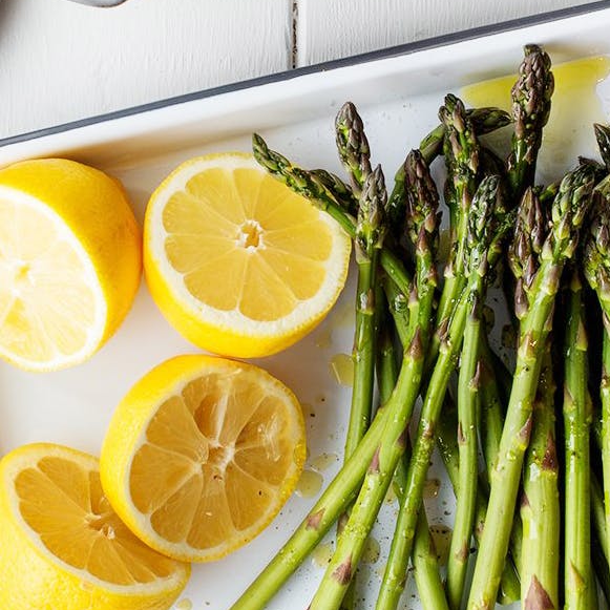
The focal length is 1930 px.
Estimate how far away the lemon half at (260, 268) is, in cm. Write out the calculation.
Opposite edges: (143, 250), (351, 250)
Physical size ~ 6.4 cm
Apparent size = 351 - 143 = 208 px
Distance from the camera = focal length * physical size / apparent size = 1930 * 6.4 / 208 = 59.4 cm
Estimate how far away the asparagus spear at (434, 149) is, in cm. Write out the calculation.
Opposite edges: (388, 220), (505, 110)
Physical size ~ 5.0 cm
Apparent size = sqrt((505 - 388)**2 + (220 - 110)**2) = 161 px
Distance from the camera = focal length * physical size / apparent size = 1930 * 5.0 / 161 = 59.9 cm
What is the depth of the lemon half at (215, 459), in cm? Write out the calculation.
Opposite edges: (199, 354), (199, 563)
Physical size ~ 6.4 cm
Apparent size = 563 - 354 = 209 px
Distance from the camera = focal length * physical size / apparent size = 1930 * 6.4 / 209 = 59.1 cm
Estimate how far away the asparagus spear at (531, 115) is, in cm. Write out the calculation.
Opposite edges: (539, 45), (515, 203)
Physical size ~ 4.9 cm
Apparent size = sqrt((539 - 515)**2 + (203 - 45)**2) = 160 px
Distance from the camera = focal length * physical size / apparent size = 1930 * 4.9 / 160 = 59.1 cm
